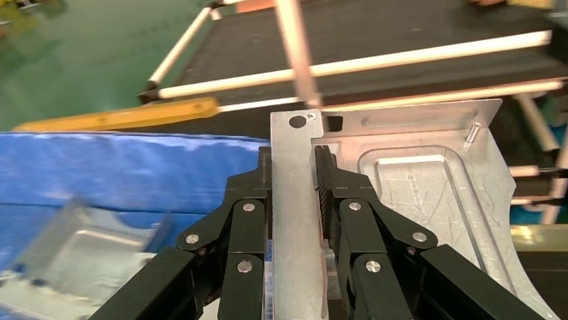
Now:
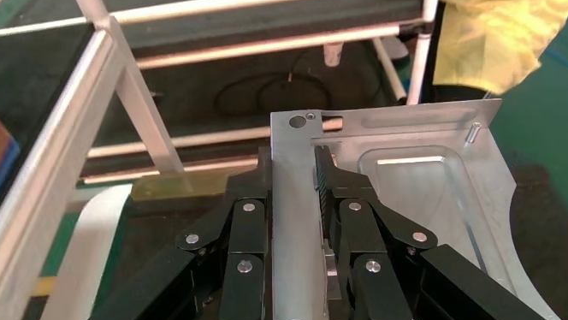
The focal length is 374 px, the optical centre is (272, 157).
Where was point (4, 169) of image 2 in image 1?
hidden
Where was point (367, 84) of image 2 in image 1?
[507, 134]
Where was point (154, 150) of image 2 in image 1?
hidden
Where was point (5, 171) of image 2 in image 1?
hidden
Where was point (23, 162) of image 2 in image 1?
hidden
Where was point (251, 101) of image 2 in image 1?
hidden
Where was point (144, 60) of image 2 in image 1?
[295, 110]
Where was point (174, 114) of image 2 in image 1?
hidden
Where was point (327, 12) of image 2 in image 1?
[475, 69]
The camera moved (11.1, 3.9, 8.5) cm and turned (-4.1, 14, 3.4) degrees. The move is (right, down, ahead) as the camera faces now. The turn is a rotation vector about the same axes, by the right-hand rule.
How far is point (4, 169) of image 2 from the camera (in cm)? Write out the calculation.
Same point in image 1: hidden, so can't triangulate
Depth ≈ 24.2 cm
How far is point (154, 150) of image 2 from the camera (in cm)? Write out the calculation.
Same point in image 1: hidden, so can't triangulate
Depth ≈ 55.3 cm
